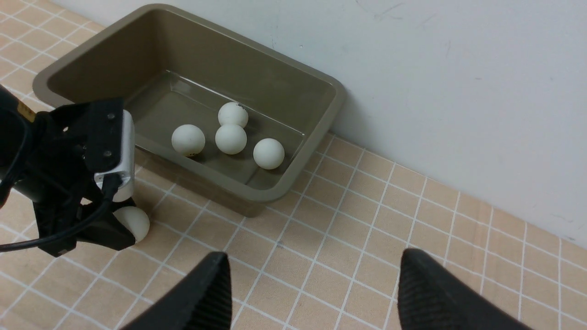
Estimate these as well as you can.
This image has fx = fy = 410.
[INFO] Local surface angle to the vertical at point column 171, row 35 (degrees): 5 deg
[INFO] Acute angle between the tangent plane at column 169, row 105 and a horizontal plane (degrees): 1 deg
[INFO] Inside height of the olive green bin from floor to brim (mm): 92 mm
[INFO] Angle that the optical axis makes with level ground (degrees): 49 deg
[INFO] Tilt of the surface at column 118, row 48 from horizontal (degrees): 79 deg
